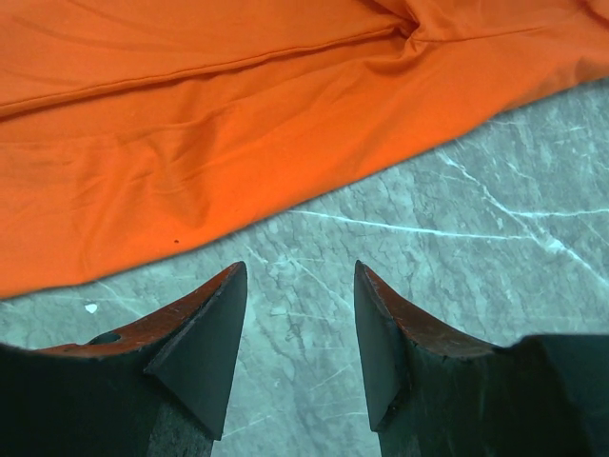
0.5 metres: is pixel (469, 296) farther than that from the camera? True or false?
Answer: false
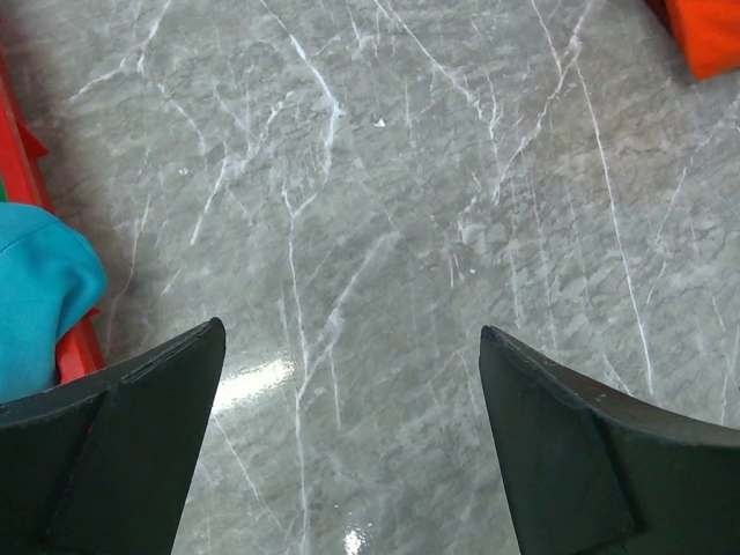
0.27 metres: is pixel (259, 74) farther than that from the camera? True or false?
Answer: true
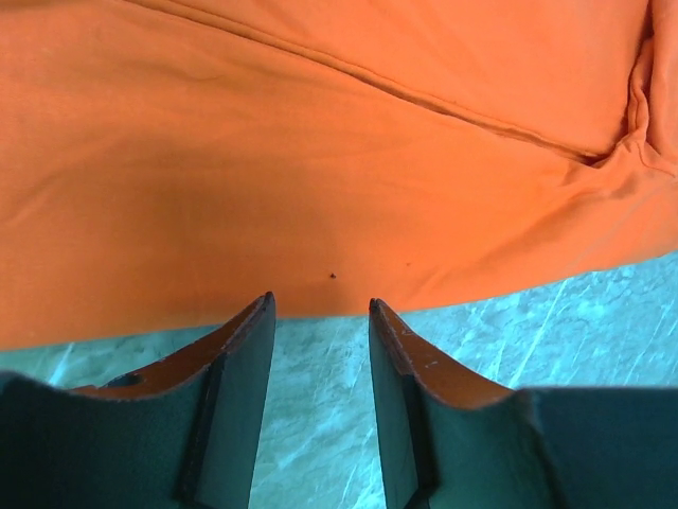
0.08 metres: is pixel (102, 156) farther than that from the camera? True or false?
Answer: true
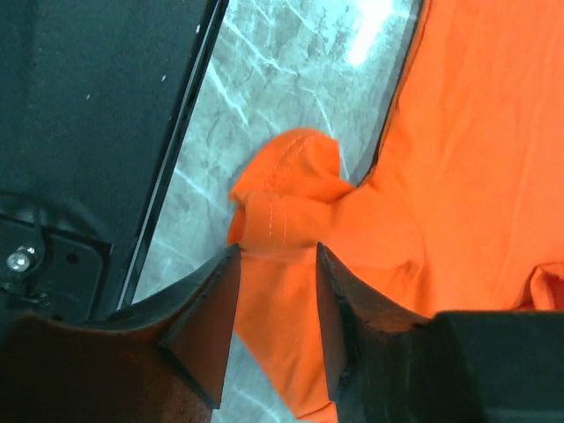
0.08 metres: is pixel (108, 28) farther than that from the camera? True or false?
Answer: true
